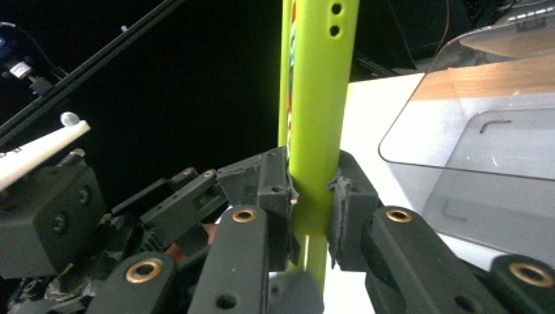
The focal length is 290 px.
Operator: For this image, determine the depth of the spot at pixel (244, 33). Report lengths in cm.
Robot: Approximately 107.2 centimeters
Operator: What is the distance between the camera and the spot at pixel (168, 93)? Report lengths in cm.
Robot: Approximately 96.0 centimeters
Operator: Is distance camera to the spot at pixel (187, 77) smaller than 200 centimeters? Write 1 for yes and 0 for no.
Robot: 1
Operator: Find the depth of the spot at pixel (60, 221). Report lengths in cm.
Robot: Approximately 11.5 centimeters
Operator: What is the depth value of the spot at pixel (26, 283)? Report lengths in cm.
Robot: Approximately 11.5 centimeters
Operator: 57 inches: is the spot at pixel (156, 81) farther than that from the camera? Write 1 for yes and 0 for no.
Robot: 0
